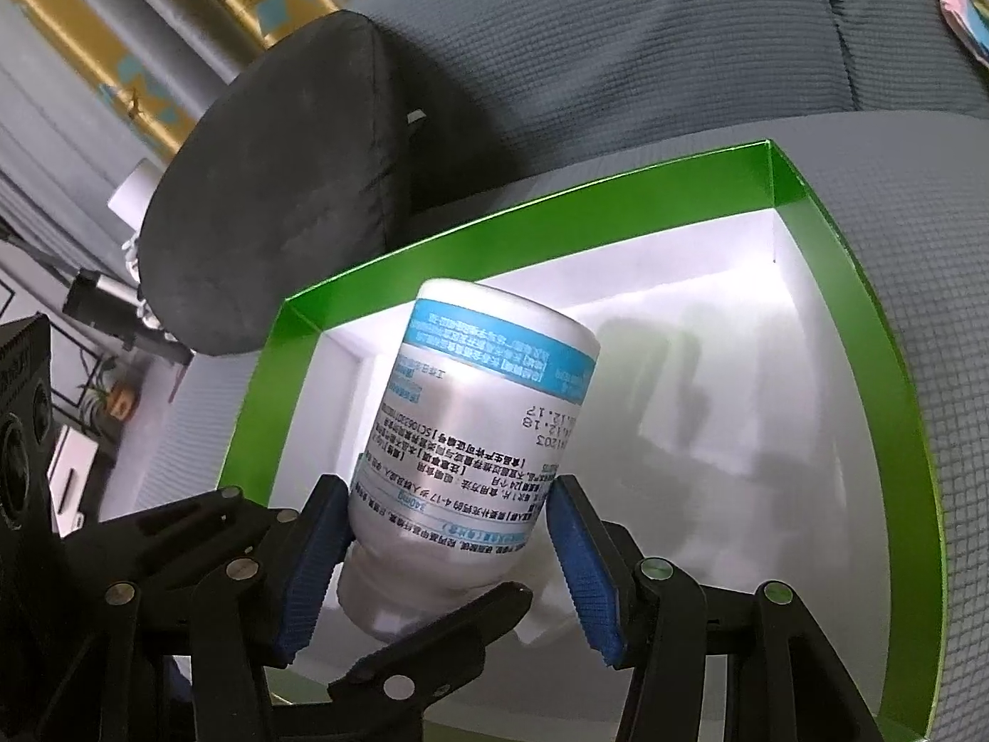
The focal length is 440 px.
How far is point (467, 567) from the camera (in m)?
0.095
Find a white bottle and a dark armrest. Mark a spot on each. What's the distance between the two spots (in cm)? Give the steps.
White bottle: pixel (485, 439), depth ≈ 9.3 cm
Dark armrest: pixel (278, 181), depth ≈ 26.2 cm
Difference across the image ≈ 18.7 cm
Depth difference = 26.2 − 9.3 = 16.9 cm
Total distance = √(difference across the image² + depth difference²) = √(18.7² + 16.9²) = 25.2 cm
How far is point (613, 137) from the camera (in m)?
0.303
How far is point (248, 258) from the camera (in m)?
0.299
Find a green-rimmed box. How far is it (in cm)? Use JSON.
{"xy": [522, 225], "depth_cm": 17.7}
